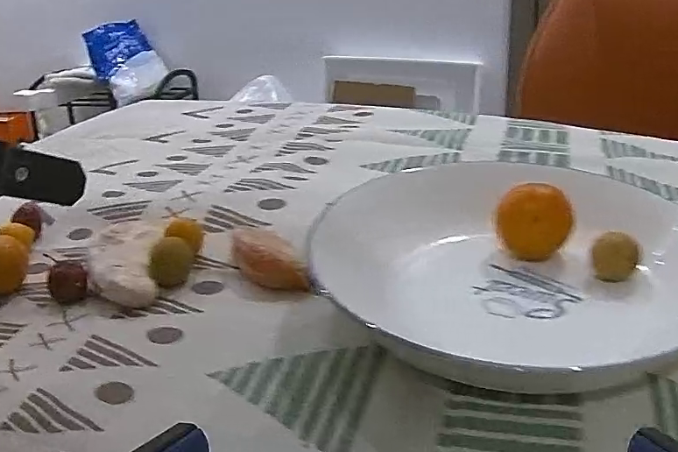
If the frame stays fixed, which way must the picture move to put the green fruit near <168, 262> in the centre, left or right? Right
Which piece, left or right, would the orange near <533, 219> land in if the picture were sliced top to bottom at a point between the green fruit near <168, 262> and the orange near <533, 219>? Right
